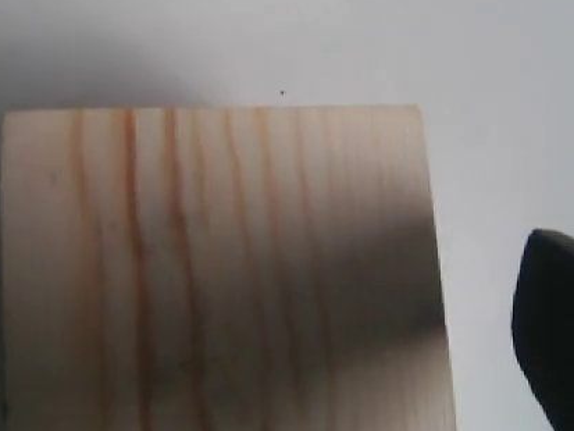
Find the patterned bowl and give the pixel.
The camera can't see the patterned bowl from here.
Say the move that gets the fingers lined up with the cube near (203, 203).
6 millimeters to the left, 21 millimeters up
